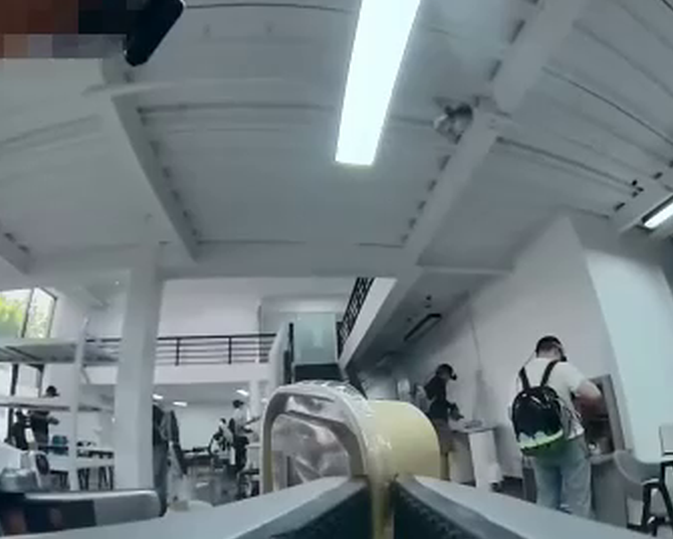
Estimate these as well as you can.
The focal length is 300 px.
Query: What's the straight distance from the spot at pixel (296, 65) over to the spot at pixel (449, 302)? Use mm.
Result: 3922 millimetres
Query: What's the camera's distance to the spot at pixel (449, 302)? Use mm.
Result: 4550 millimetres
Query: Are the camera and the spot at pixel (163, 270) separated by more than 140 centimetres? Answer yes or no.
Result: yes
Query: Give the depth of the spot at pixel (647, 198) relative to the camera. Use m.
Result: 2.122 metres
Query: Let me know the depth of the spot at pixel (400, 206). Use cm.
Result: 263.2 centimetres
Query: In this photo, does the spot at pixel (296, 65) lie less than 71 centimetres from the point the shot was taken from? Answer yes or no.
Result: no
